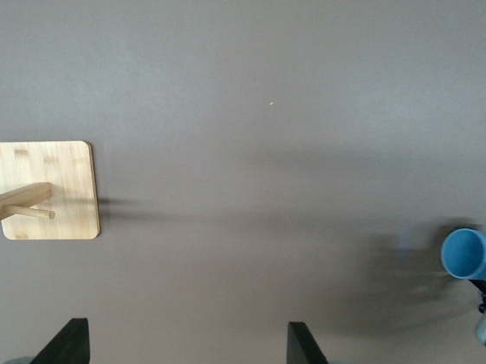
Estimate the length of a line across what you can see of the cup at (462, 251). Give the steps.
True span ≈ 7.8 cm
Endpoints: (462, 228), (462, 279)
Span in the image = 279 − 228 = 51 px
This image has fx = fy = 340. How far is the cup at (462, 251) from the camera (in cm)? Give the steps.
Distance = focal length × true span ÷ span in the image = 340 × 7.8 ÷ 51 = 52.0 cm
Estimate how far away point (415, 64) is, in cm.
49.2
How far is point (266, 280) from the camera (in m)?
0.588
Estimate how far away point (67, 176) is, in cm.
53.8
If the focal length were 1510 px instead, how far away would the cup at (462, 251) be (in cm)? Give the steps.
Distance = focal length × true span ÷ span in the image = 1510 × 7.8 ÷ 51 = 230.9 cm
